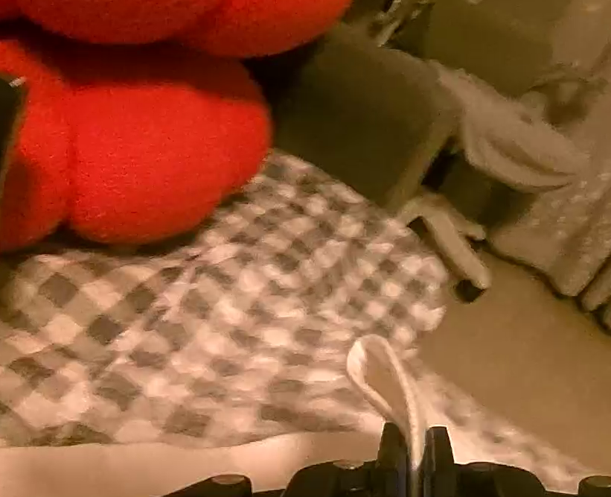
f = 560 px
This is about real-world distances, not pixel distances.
Q: how far the spot at pixel [353, 477] from the spot at pixel [254, 437]
A: about 0.148 metres
Q: Find the depth of the spot at pixel [353, 477].
A: about 0.101 metres
Q: How much depth separates the spot at pixel [68, 150] from the spot at pixel [182, 144]?
A: about 0.049 metres
Q: Estimate the distance from the camera to the spot at pixel [254, 437].
A: about 0.240 metres
Q: If I drew a straight line from the spot at pixel [429, 16] to the spot at pixel [68, 150], how long would it be?
A: about 1.235 metres
